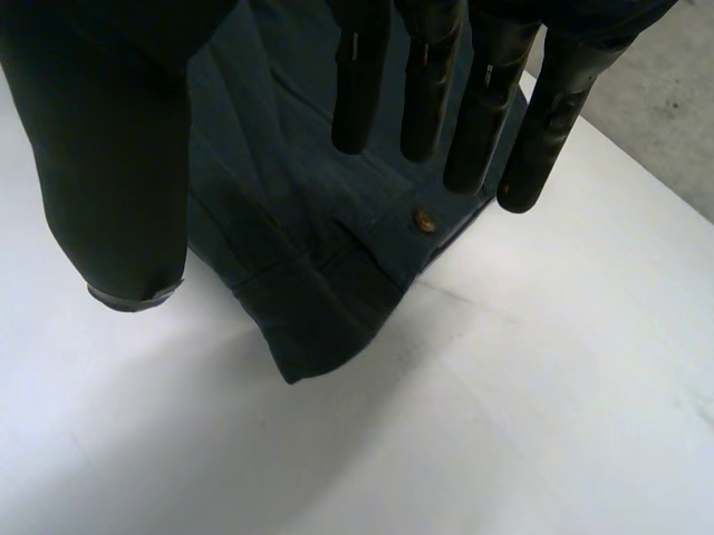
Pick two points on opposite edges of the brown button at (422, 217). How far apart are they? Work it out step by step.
Actual size ≈ 1.9 cm
Edges: (417, 209), (431, 233)
Apparent size = √((431 − 417)² + (233 − 209)²) = 28 px
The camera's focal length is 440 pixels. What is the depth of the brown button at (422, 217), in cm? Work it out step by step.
Depth = focal length × actual size / apparent size = 440 × 1.9 / 28 = 29.9 cm
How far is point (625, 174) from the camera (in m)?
0.549
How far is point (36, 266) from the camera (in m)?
0.182
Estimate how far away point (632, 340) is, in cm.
32.0
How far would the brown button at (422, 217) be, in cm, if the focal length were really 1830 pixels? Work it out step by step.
Depth = focal length × actual size / apparent size = 1830 × 1.9 / 28 = 124.2 cm
